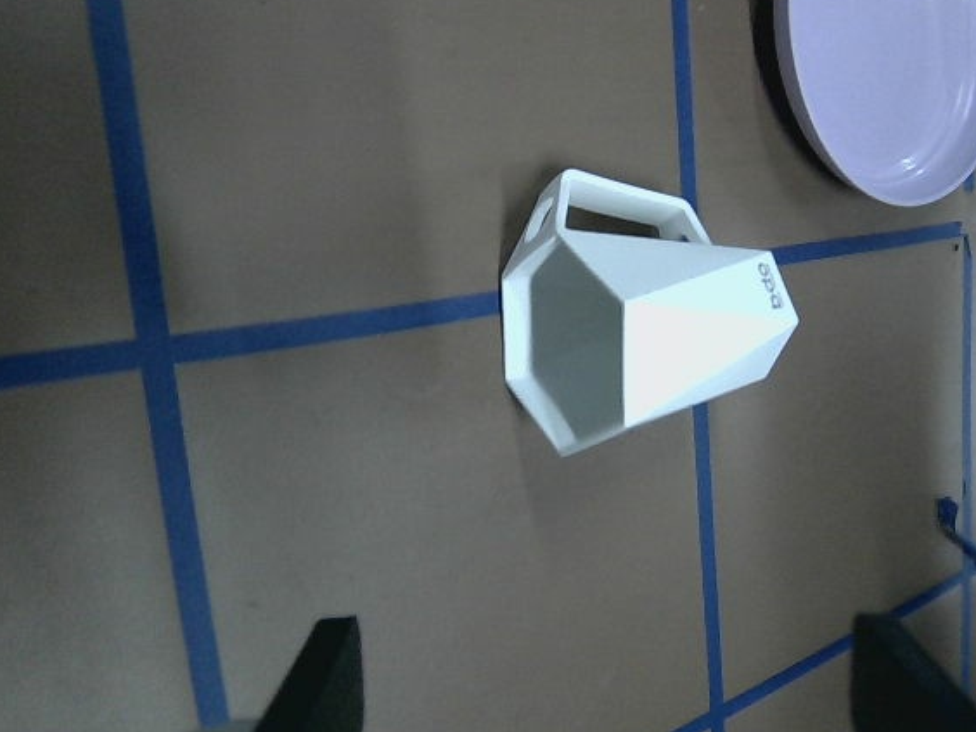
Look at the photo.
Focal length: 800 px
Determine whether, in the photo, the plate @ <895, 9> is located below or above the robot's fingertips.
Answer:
above
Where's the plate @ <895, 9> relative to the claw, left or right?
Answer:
right
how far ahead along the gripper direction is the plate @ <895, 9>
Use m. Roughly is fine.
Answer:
0.31
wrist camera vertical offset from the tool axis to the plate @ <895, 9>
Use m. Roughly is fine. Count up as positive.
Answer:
0.21
